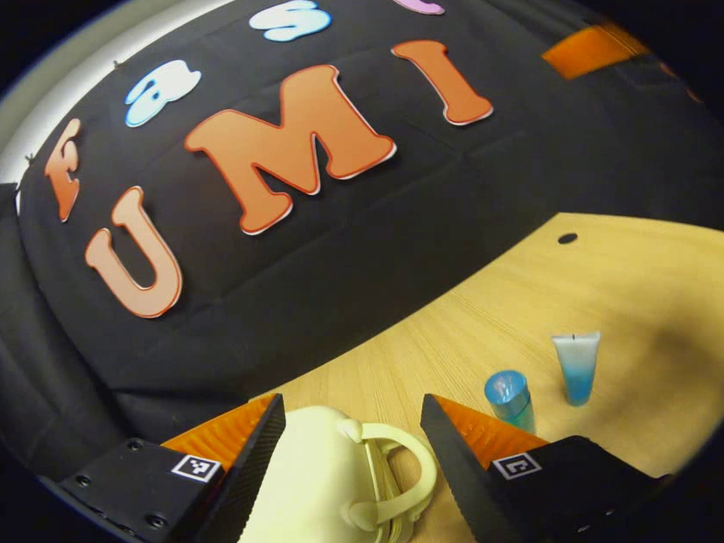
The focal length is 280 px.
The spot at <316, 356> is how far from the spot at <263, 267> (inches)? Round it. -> 13 in.
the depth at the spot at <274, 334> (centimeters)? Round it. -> 71 cm.
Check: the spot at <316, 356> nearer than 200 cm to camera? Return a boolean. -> True
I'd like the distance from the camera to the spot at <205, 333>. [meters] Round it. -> 0.67 m.
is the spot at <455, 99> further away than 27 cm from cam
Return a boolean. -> True
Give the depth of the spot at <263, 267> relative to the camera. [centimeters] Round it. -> 65 cm.
